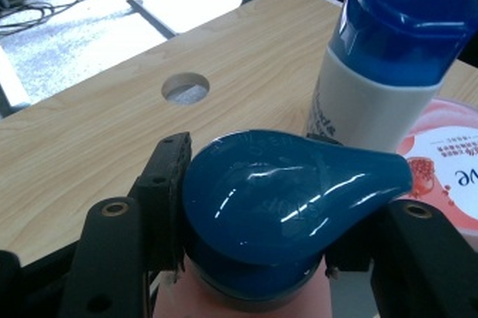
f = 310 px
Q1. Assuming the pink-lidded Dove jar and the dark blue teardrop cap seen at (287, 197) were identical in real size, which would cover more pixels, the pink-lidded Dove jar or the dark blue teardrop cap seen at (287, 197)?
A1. The dark blue teardrop cap

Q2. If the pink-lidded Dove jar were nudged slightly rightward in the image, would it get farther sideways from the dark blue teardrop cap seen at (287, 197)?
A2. Yes

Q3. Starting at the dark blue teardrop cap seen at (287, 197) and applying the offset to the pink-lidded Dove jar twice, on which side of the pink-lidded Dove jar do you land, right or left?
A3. Right

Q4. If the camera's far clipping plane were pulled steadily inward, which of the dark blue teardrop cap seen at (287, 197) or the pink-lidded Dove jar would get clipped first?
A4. The pink-lidded Dove jar

